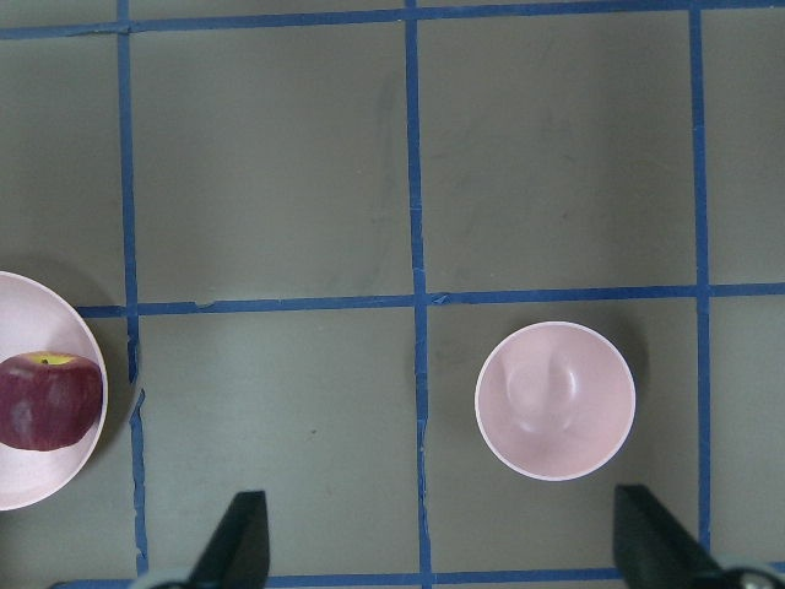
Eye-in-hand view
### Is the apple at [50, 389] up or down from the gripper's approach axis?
Down.

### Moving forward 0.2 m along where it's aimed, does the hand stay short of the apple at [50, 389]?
Yes.

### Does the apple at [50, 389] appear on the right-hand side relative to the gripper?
No.

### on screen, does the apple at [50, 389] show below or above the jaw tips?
Above.

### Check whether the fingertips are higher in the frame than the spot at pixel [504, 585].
Yes.

